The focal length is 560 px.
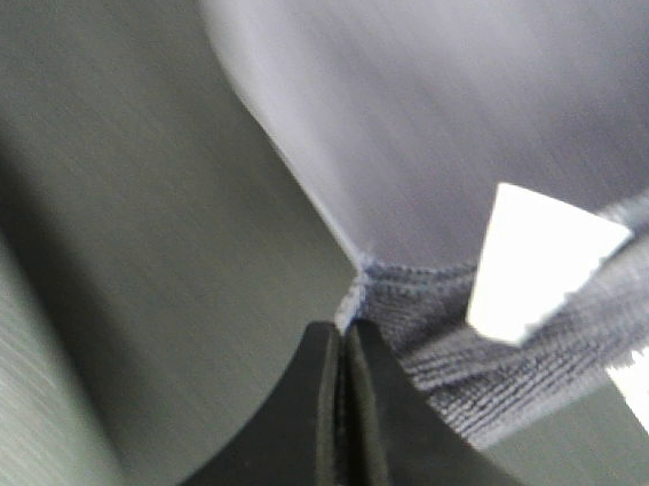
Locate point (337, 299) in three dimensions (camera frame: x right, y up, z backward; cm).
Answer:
(0.7, -3.0, -30.3)

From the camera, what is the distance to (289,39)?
0.936 ft

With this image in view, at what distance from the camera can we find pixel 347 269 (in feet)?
0.988

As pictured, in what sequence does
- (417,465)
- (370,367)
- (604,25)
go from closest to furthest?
(417,465)
(370,367)
(604,25)

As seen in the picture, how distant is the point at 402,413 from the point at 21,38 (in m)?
0.294

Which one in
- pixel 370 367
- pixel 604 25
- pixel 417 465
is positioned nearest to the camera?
pixel 417 465

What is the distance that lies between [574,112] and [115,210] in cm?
24.3

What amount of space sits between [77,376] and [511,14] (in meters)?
0.295

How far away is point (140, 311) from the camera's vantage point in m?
0.309

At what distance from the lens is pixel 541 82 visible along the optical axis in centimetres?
28.3

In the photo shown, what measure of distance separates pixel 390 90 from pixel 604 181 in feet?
0.392

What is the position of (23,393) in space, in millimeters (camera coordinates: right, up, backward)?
(-137, -69, -268)

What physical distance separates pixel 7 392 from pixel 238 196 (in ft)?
0.448

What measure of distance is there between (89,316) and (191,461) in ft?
0.315

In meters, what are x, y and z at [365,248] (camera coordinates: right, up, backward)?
(0.022, -0.003, -0.299)

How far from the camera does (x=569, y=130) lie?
11.24 inches

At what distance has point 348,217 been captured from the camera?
11.70 inches

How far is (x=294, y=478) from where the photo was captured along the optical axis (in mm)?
66

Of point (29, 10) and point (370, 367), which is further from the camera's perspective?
point (29, 10)

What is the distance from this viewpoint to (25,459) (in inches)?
10.32

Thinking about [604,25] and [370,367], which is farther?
[604,25]

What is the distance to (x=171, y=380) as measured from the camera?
31.3 cm
